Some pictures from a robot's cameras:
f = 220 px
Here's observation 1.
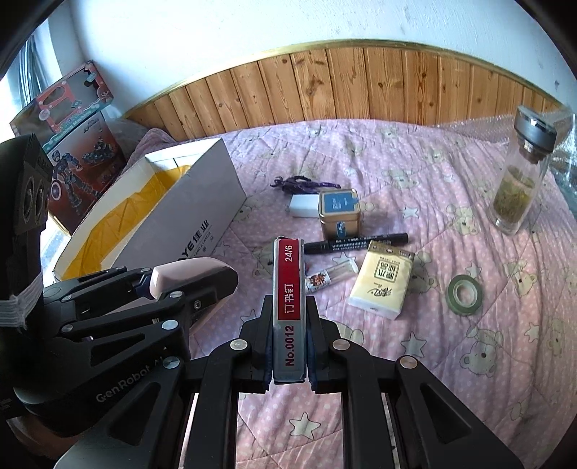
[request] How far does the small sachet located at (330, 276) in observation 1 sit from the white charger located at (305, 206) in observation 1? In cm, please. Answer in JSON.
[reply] {"answer_cm": 11.3}
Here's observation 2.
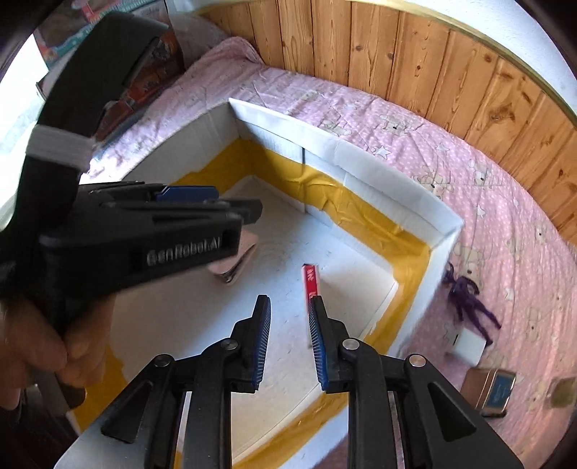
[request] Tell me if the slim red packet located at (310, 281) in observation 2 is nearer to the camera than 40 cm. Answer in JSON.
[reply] {"answer": true}
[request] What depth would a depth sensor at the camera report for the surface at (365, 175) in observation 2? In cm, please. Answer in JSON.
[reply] {"answer_cm": 14.0}
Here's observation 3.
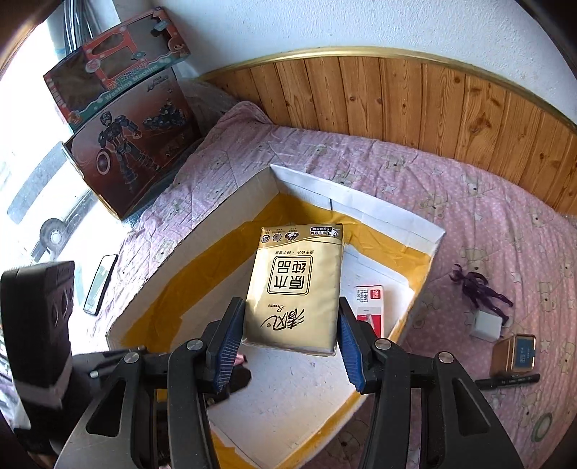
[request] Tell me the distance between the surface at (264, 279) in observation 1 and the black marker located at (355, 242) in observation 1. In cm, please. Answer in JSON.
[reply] {"answer_cm": 12.0}
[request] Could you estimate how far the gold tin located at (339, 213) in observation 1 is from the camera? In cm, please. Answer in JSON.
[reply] {"answer_cm": 24.5}
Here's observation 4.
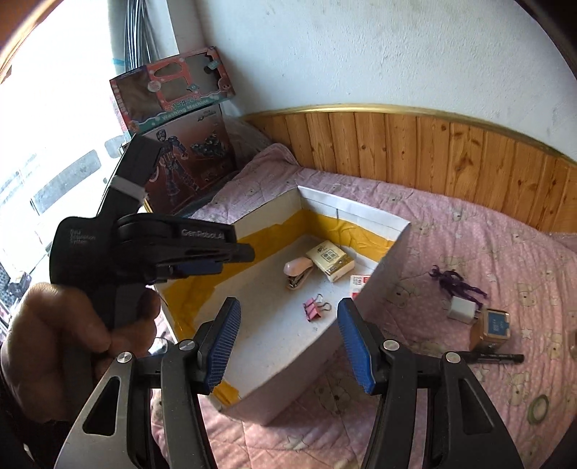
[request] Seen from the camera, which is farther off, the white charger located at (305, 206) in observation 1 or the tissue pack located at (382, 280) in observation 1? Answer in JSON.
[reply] {"answer": "white charger"}
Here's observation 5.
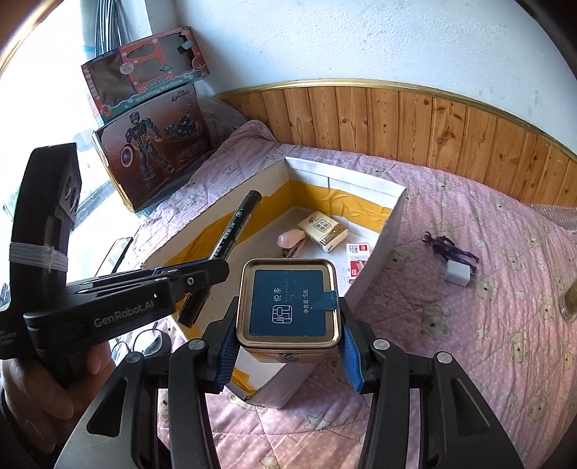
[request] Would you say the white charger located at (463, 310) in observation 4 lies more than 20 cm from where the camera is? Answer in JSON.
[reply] {"answer": true}
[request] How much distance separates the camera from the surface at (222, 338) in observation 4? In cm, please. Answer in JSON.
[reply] {"answer_cm": 8.6}
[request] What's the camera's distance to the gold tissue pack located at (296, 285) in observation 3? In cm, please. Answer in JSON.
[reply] {"answer_cm": 11.3}
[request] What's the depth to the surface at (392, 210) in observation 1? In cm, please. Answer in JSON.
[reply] {"answer_cm": 29.1}
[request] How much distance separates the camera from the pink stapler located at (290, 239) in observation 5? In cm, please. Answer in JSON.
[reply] {"answer_cm": 35.2}
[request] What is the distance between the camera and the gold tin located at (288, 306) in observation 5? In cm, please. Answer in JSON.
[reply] {"answer_cm": 10.0}
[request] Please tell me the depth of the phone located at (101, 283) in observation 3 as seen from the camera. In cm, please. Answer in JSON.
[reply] {"answer_cm": 41.0}
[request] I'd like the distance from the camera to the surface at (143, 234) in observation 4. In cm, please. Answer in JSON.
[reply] {"answer_cm": 9.9}
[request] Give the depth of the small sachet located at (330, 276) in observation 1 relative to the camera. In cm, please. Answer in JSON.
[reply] {"answer_cm": 24.3}
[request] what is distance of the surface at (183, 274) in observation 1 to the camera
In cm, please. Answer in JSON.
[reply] {"answer_cm": 12.0}
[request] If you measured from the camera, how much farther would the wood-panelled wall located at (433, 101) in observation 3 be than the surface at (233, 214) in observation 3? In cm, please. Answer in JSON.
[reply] {"answer_cm": 4.4}
